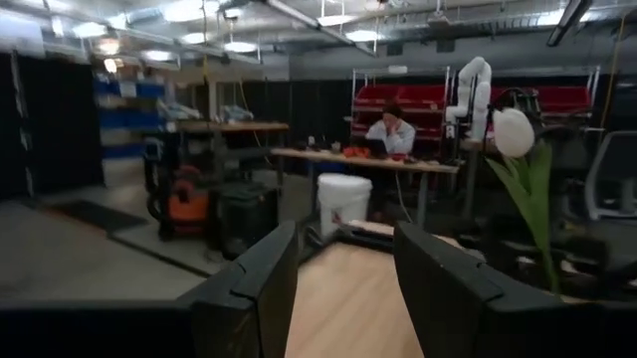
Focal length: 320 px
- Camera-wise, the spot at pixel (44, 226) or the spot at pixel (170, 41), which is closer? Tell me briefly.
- The spot at pixel (44, 226) is closer.
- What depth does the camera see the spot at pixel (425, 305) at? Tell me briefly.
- That's 0.08 m.
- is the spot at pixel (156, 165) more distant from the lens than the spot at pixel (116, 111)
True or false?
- False
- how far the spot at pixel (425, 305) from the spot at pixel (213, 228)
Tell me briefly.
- Looks like 2.73 m.
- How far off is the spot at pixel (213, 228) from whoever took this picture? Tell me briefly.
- 2.64 m.
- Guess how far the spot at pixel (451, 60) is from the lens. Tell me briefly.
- About 4.09 m.
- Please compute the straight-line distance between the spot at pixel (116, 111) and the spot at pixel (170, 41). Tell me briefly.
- Estimated: 1.36 m.
